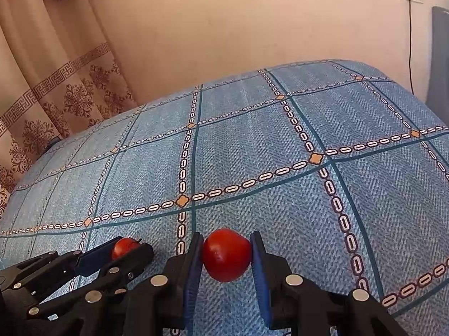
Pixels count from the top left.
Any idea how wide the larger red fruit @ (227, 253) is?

2.6 cm

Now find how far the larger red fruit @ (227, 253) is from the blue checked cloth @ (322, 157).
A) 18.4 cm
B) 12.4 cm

B

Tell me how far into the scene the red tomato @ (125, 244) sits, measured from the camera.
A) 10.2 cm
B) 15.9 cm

B

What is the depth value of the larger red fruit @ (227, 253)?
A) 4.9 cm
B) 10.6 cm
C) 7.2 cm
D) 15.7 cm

B

